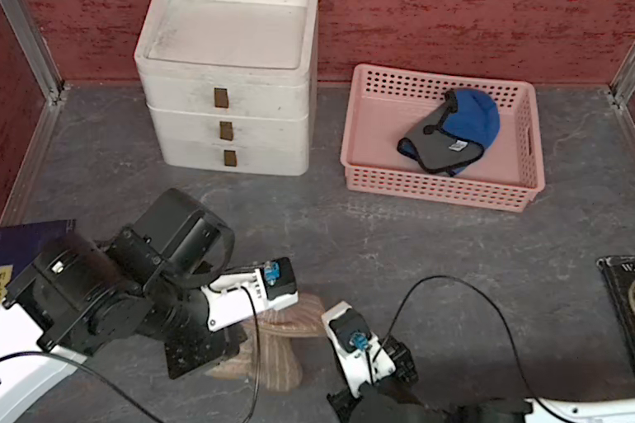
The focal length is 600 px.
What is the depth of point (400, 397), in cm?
61.0
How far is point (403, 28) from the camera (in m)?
1.155
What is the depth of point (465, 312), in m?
0.935
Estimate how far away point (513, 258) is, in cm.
99.4
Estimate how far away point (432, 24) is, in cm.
115.0
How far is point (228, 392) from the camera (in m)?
0.848
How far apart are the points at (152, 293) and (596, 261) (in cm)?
76.6
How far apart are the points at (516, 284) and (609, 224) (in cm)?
21.7
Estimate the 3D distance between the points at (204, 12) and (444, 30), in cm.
46.4
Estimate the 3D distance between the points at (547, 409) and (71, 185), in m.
0.865
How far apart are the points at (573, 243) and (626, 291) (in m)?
0.110
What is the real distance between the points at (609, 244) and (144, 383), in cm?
77.6
